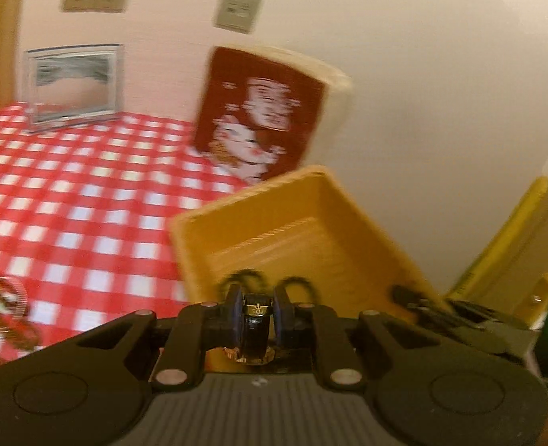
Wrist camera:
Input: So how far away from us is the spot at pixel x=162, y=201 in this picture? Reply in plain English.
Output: Roughly 42.5 cm.
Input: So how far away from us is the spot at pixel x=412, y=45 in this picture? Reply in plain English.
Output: Roughly 59.9 cm.
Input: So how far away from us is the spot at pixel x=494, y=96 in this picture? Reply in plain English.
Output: Roughly 69.9 cm.
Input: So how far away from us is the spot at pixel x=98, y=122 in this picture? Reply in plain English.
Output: Roughly 53.5 cm.
